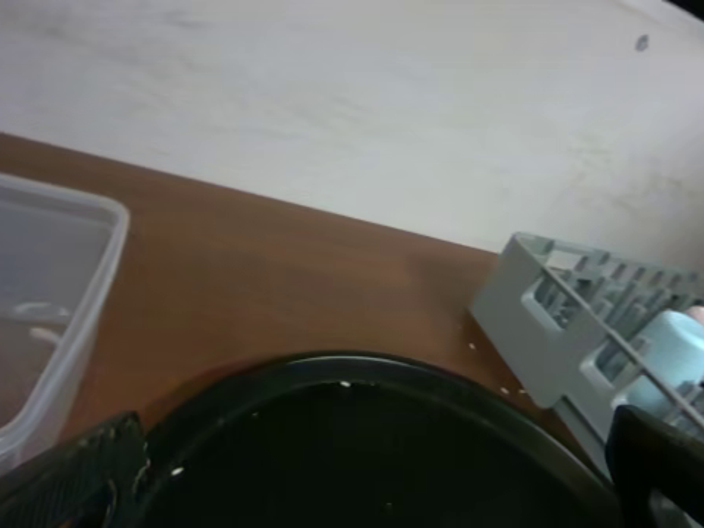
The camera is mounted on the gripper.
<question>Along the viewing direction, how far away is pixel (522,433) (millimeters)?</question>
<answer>Estimated at 378 mm.</answer>
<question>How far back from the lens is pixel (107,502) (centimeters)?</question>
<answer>About 8.5 cm.</answer>
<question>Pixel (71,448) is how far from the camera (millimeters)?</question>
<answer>78 mm or so.</answer>
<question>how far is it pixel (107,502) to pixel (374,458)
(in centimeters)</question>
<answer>It comes to 26.1 cm.</answer>
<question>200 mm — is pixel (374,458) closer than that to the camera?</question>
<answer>no</answer>
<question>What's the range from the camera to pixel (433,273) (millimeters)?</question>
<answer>It's about 595 mm away.</answer>
